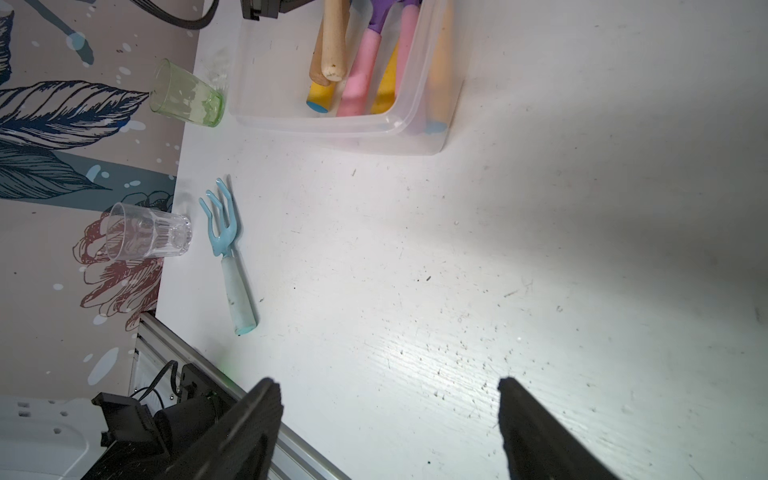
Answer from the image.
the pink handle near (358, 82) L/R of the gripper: Left.
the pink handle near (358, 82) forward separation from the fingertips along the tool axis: 23.0cm.
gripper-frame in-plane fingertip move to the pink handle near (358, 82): 2.6cm to the left, 9.7cm up.
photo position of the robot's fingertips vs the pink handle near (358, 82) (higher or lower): Lower.
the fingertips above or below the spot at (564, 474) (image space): Above.
